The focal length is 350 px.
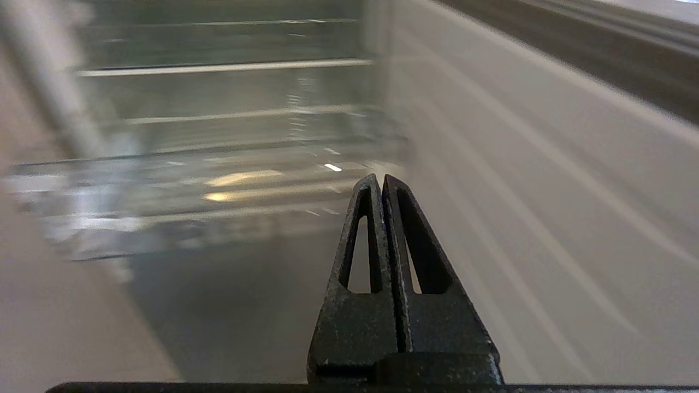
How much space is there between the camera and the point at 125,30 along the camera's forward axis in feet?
1.811

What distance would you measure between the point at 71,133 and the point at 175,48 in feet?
0.754

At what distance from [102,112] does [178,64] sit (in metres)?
0.155

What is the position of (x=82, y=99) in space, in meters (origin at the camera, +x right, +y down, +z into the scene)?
(-0.444, -0.160, 0.577)

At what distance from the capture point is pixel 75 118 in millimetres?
585

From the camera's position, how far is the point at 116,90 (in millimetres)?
589

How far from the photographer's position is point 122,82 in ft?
1.918

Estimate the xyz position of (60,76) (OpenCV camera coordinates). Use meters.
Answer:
(-0.454, -0.187, 0.547)

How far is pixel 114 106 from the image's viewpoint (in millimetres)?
599

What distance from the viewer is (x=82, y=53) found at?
0.553 meters

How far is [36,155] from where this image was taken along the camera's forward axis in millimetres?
619

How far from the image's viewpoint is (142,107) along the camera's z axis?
0.613m

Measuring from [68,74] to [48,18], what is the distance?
79 millimetres

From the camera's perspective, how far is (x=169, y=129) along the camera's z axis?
64.9 cm

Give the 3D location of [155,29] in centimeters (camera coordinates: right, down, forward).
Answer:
(-31.5, -26.8, 56.5)
